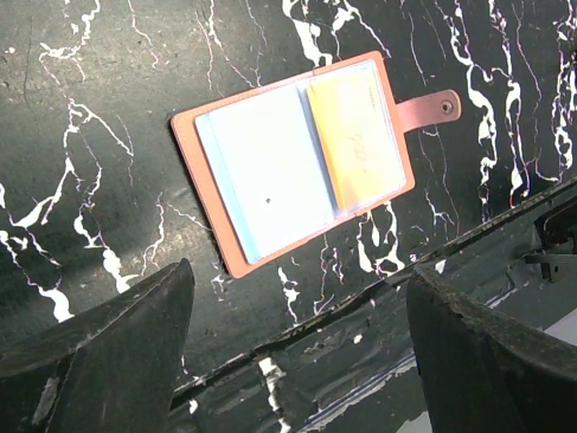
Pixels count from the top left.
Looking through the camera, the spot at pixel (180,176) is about 27.3 centimetres away.
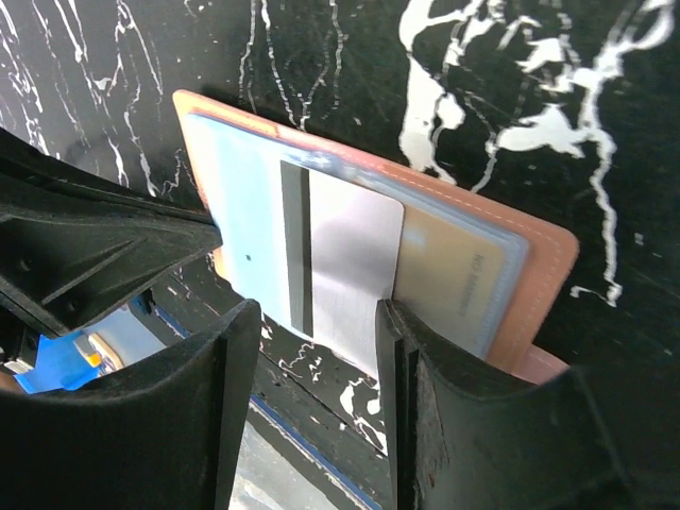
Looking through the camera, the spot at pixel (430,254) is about 12.6 centimetres away.
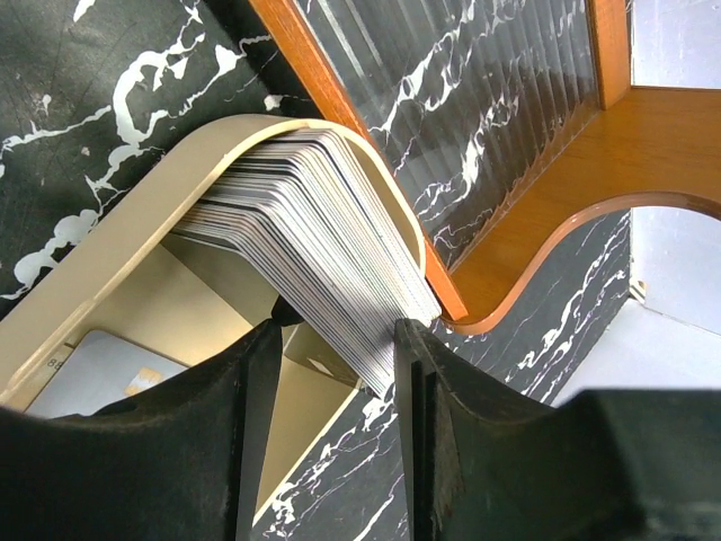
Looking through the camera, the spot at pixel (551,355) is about 40.7 centimetres away.
